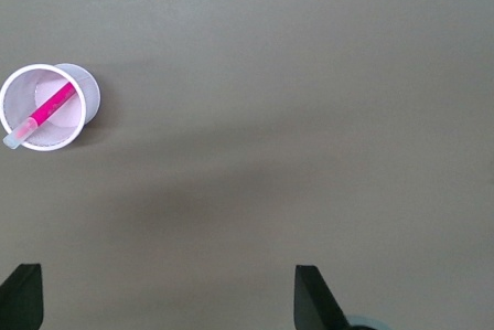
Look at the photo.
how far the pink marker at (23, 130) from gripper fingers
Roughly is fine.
32 cm in a straight line.
